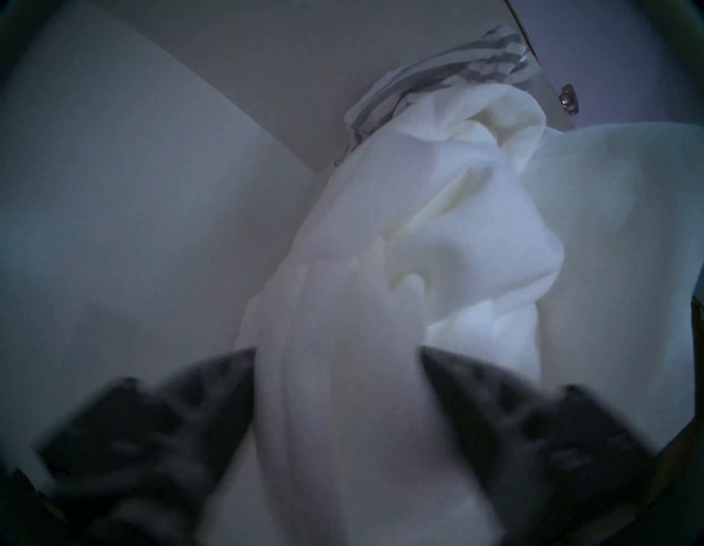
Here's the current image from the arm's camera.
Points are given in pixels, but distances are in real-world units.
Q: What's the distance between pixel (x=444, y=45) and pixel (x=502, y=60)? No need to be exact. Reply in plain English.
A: A straight line from pixel (x=444, y=45) to pixel (x=502, y=60) would be 13 centimetres long.
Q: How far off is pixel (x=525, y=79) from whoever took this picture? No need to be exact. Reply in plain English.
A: Seen from the camera, pixel (x=525, y=79) lies at a depth of 30 centimetres.
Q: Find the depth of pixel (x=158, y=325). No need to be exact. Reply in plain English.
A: The depth of pixel (x=158, y=325) is 37 centimetres.
